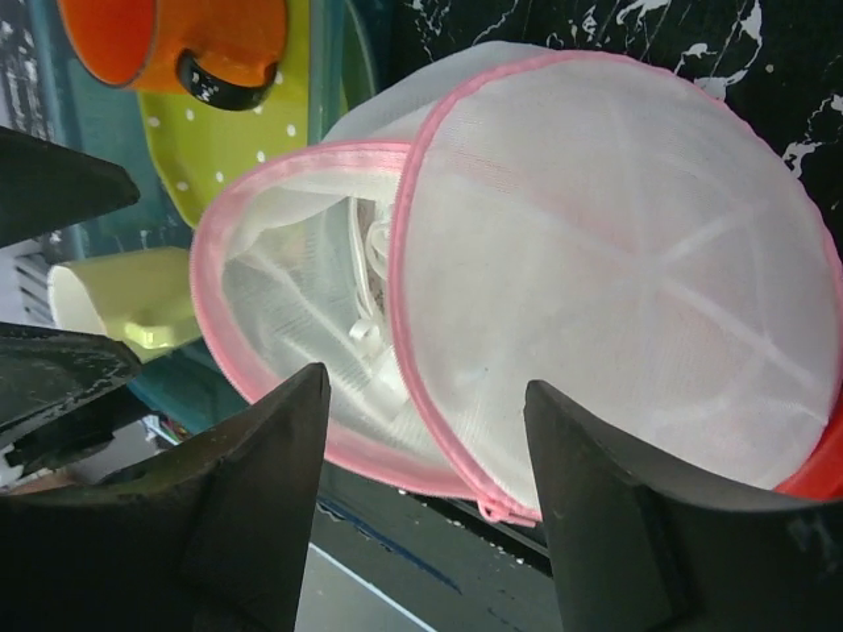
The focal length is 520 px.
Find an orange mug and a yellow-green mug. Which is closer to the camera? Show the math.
Orange mug: pixel (215, 49), depth ~ 25.9 cm
Yellow-green mug: pixel (127, 296), depth ~ 34.4 cm
Compare the depths: 25.9 < 34.4
Closer: orange mug
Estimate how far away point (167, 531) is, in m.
0.06
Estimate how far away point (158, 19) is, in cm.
23.2
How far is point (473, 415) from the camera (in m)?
0.16
